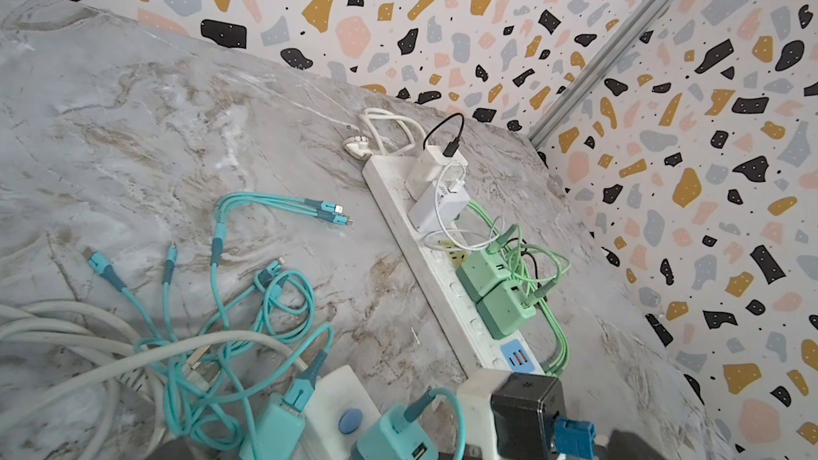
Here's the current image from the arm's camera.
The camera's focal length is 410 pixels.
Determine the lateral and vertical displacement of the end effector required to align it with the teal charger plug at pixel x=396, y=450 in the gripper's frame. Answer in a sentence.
It's 4 mm left and 134 mm down in the gripper's frame.
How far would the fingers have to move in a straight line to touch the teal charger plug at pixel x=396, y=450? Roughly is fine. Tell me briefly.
About 167 mm straight-line.
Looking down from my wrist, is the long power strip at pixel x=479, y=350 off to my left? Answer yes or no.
no
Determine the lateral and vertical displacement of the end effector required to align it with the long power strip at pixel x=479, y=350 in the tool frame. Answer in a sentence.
The sideways and vertical offset from the gripper's axis to the long power strip at pixel x=479, y=350 is 73 mm right and 198 mm down.
